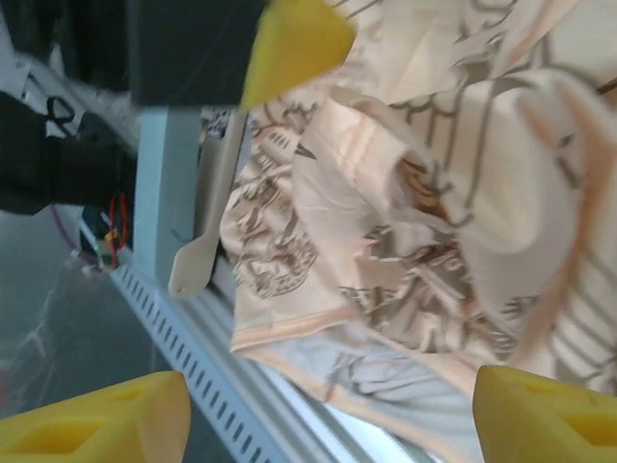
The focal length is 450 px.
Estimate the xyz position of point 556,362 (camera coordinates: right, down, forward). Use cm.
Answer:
(9.4, 5.0, 16.4)

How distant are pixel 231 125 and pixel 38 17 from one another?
8.17 inches

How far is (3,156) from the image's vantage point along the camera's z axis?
34.1 centimetres

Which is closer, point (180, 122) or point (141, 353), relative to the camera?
point (180, 122)

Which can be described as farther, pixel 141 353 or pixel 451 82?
pixel 141 353

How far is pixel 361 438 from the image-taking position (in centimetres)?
26.2

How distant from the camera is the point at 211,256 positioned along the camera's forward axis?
13.74 inches

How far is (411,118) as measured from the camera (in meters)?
0.14

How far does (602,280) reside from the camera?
0.15m

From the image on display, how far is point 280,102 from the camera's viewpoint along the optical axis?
28.9 centimetres

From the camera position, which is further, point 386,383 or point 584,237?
point 386,383

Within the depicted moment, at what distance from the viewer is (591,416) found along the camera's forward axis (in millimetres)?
70

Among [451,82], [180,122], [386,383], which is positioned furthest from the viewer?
[180,122]

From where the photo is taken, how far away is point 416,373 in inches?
9.44

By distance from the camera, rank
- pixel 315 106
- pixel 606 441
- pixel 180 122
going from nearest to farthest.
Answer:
pixel 606 441, pixel 315 106, pixel 180 122

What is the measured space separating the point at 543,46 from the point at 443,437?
192 millimetres

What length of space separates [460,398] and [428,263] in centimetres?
9.1

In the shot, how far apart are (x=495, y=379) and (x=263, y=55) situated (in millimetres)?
96

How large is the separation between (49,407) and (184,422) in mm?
27

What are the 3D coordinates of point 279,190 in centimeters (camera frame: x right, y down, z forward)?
(-1.8, -2.5, 27.4)

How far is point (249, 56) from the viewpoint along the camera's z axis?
0.12m

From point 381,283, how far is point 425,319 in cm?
2.6

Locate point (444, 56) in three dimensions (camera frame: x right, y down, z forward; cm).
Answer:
(6.7, -8.7, 21.4)
